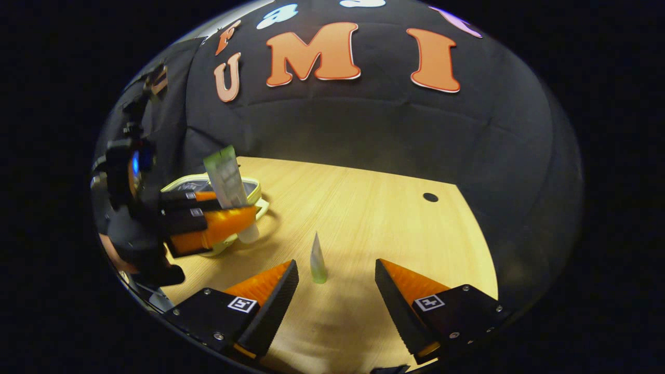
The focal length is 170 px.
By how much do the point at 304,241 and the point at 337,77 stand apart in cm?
54.8

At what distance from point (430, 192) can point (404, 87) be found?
400mm

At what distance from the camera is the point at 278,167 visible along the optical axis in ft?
2.291

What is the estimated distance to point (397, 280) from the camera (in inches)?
4.21

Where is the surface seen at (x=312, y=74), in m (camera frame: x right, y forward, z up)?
(-0.058, 0.407, 0.479)

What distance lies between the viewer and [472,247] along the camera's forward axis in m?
0.309

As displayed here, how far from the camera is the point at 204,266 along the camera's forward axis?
0.917ft

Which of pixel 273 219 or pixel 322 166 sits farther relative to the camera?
pixel 322 166

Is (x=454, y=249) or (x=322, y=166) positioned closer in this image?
(x=454, y=249)

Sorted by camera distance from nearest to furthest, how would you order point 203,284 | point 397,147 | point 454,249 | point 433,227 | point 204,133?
point 203,284 < point 454,249 < point 433,227 < point 397,147 < point 204,133

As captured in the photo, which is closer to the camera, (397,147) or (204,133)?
(397,147)

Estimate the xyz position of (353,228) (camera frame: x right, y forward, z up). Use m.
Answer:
(0.055, 0.404, -0.068)

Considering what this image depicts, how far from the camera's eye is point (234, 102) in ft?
1.825

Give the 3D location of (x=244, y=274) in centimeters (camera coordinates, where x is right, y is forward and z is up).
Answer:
(-17.0, 28.2, -16.0)

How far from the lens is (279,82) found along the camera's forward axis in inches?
17.83

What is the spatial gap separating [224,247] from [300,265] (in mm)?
173

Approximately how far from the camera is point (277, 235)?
1.242 ft

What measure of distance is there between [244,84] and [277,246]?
727 mm

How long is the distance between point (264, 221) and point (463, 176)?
2.289 ft

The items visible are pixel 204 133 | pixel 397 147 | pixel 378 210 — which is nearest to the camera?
pixel 378 210

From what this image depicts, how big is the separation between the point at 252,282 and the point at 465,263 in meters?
0.420

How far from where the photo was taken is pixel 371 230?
39.7cm

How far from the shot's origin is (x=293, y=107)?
0.530 meters
